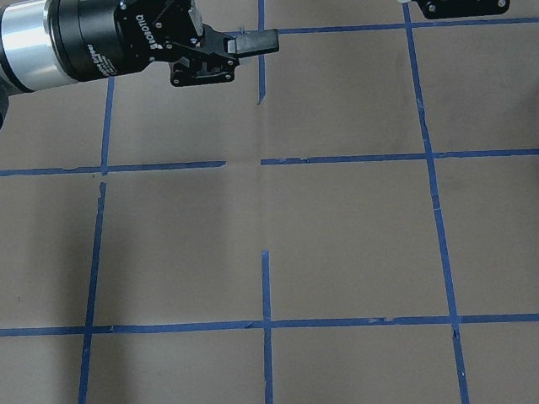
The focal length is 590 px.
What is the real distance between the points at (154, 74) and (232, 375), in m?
0.484
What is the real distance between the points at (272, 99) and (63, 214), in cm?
36.2
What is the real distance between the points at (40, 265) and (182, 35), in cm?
48.5
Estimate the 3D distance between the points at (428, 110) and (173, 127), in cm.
39.5
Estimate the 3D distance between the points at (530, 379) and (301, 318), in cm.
29.5
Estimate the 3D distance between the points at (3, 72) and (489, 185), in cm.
66.6
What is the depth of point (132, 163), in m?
0.900
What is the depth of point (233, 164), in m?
0.886
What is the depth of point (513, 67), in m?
0.931
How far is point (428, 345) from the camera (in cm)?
76.6
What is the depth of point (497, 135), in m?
0.877
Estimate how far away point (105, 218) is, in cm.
86.3
